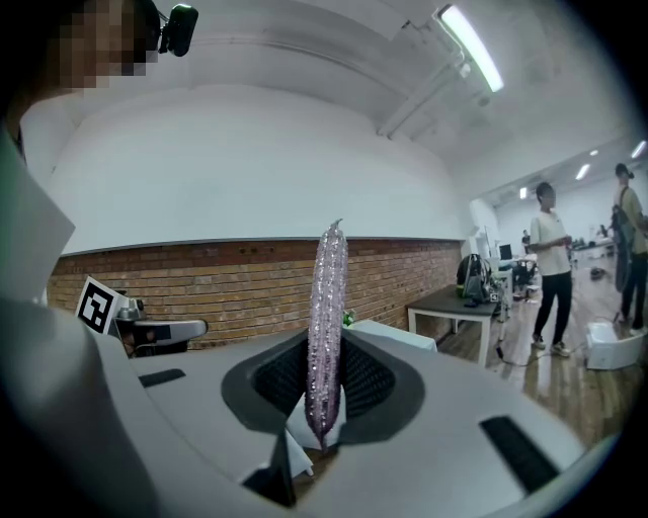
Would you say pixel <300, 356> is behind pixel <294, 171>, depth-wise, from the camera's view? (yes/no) no
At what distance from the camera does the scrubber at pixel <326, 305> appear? The distance from the camera to the scrubber at pixel <326, 305> is 8.8 cm.
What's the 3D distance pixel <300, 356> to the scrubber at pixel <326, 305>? Straight-line distance, pixel <300, 356> to the scrubber at pixel <326, 305>: 3.6 cm.
